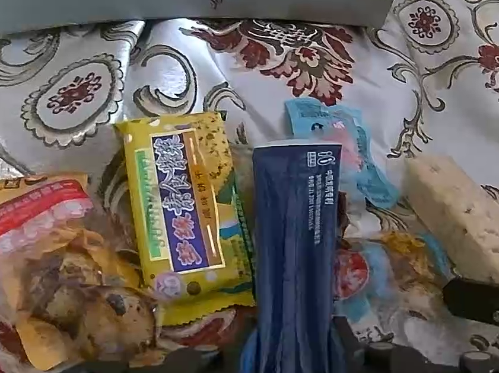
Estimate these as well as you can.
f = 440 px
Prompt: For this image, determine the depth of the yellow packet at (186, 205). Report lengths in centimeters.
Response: Roughly 19.7 cm.

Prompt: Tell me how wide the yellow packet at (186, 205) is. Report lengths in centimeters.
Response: Approximately 4.9 cm.

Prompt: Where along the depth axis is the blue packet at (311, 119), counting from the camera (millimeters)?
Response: That's 295 mm.

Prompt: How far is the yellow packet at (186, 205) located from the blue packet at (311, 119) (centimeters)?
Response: Close to 13.1 cm.

